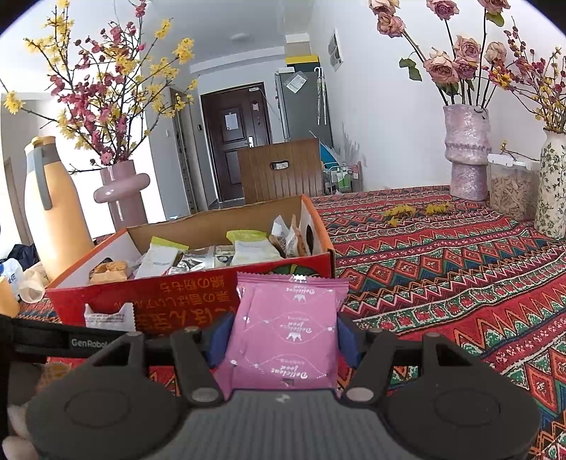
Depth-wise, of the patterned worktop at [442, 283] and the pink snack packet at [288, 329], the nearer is the pink snack packet.
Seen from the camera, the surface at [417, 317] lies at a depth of twenty-one centimetres.
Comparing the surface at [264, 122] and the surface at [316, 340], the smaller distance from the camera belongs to the surface at [316, 340].
